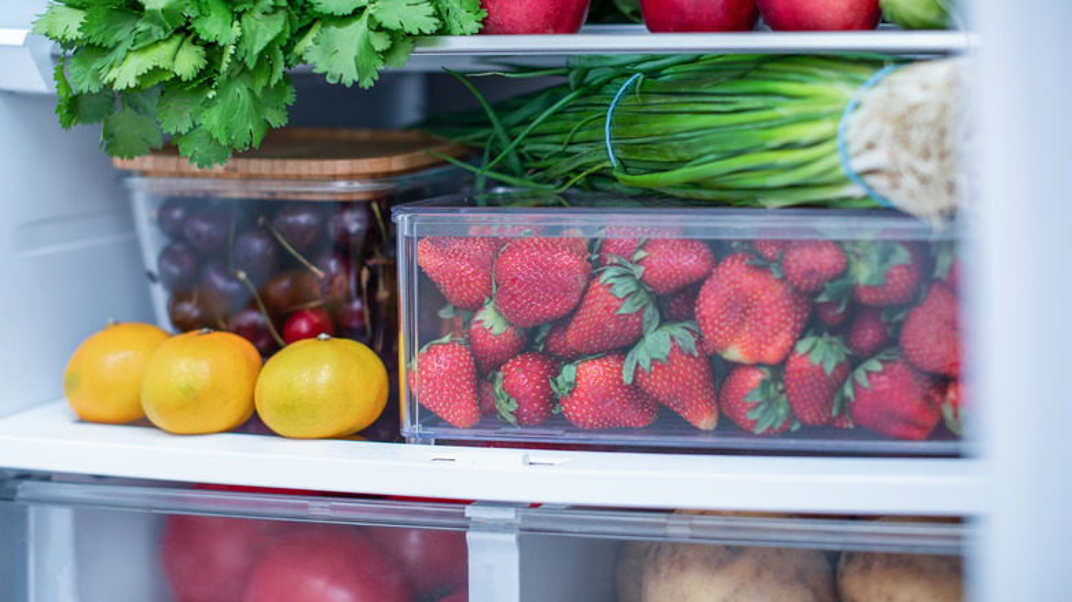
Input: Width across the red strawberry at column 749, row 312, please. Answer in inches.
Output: It measures about 1.8 inches.
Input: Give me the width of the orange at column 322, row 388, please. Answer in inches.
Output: Close to 2.8 inches.
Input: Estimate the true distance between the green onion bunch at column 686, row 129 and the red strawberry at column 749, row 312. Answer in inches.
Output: 3.8 inches or so.
